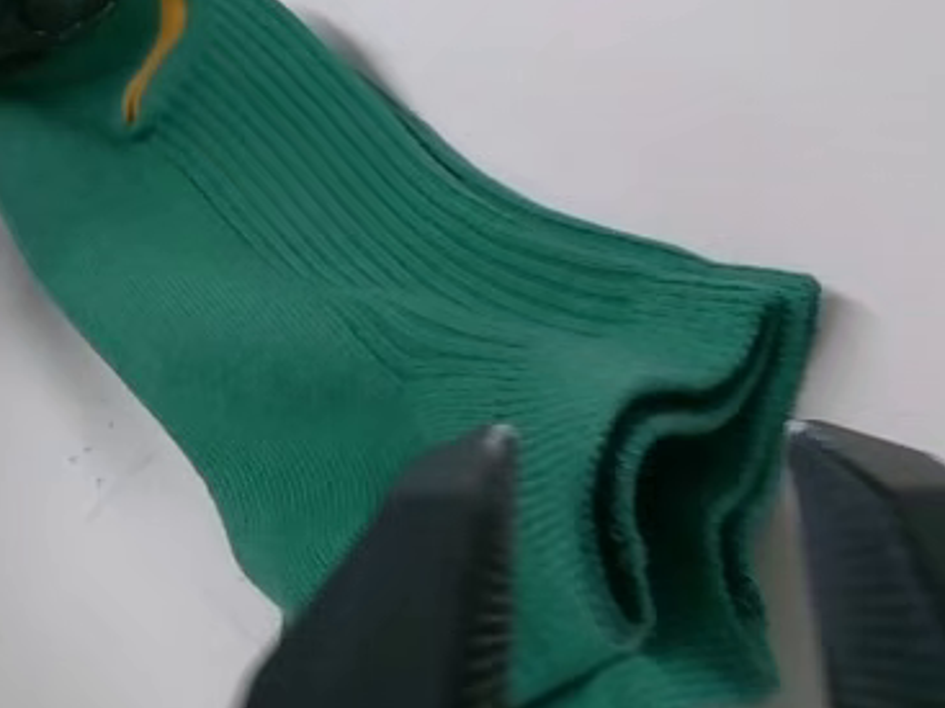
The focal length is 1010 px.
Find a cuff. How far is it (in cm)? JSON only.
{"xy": [691, 464], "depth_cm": 13.1}
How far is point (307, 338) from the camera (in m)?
0.175
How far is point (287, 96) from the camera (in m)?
0.203
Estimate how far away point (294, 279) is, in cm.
18.7
